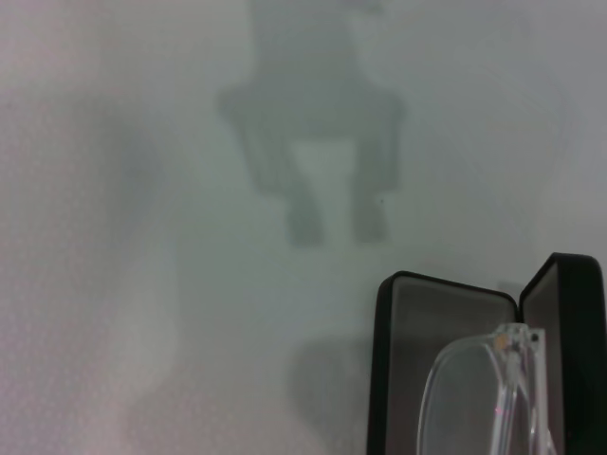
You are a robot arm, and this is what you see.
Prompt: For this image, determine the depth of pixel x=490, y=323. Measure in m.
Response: The camera is 0.268 m from pixel x=490, y=323.

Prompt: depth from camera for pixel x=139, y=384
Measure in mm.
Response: Roughly 229 mm.

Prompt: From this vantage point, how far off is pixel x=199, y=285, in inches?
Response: Looks like 9.8 in.

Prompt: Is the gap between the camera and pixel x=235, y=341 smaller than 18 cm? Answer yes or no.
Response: no

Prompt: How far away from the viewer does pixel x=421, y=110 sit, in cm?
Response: I'd estimate 32.0 cm.

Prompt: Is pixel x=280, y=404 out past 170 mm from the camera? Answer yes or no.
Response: yes

